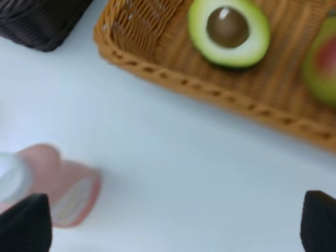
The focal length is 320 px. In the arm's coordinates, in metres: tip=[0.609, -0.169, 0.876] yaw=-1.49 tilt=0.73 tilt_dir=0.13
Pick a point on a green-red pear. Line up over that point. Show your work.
Green-red pear: at (321, 63)
Where the gripper would land: (182, 226)
Error right in the picture ≈ 0.105 m
Error up in the picture ≈ 0.112 m
Picture right, in the arm's axes = (cos(yaw), sin(yaw)) = (cos(-1.49), sin(-1.49)) = (0.081, -0.997)
Picture up, in the arm's axes = (-sin(yaw), cos(yaw)) = (0.997, 0.081)
Move = error right × picture right + error up × picture up = 0.105 × (0.081, -0.997) + 0.112 × (0.997, 0.081) = (0.120, -0.096) m
Goal = tip + move = (0.609, -0.169) + (0.120, -0.096) = (0.729, -0.265) m
Distance to move = √(0.120² + (-0.096)²) = 0.154 m
Lined up to begin with (within 0.02 m)? 0.154 ≥ 0.02, so no
